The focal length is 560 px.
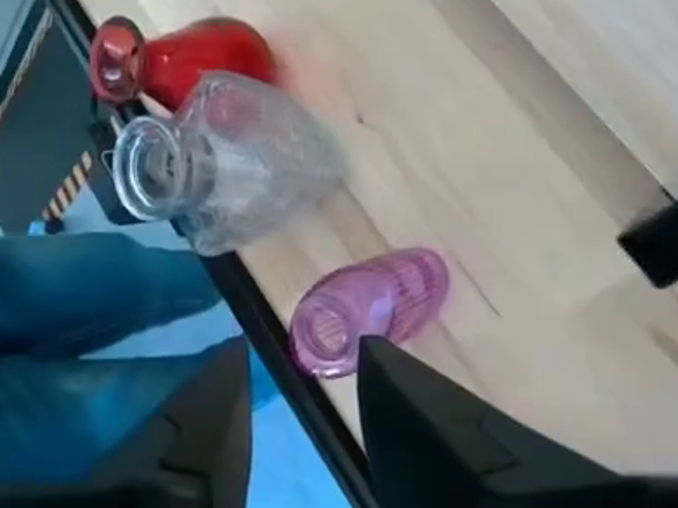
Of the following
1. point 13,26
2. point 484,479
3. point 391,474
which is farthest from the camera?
point 13,26

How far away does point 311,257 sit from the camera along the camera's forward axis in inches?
13.72

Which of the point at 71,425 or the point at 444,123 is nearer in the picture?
the point at 444,123

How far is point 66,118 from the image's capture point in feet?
5.148

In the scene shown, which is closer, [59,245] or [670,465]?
[670,465]

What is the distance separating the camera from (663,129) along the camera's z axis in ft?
0.809

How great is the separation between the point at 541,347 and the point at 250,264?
0.602 ft

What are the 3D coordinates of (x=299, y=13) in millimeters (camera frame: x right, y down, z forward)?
(-24, -139, 325)

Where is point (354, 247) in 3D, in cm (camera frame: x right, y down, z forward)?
(0.8, -0.4, 33.1)

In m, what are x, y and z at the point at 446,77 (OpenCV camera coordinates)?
(0.051, -0.087, 0.289)

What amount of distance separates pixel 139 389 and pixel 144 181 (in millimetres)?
505

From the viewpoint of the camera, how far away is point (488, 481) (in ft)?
0.207

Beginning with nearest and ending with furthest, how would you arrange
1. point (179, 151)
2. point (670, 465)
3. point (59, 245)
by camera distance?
point (179, 151) < point (670, 465) < point (59, 245)

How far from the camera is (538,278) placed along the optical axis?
283 millimetres

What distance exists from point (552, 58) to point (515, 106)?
25 millimetres

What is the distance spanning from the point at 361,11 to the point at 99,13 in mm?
231

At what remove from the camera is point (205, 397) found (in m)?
0.073

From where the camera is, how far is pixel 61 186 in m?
1.641

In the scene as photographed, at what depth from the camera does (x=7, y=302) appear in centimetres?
62.5

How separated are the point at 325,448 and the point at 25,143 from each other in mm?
1749

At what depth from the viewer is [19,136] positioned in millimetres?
1711

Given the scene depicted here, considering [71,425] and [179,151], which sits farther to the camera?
[71,425]

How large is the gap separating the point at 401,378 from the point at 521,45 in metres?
0.226
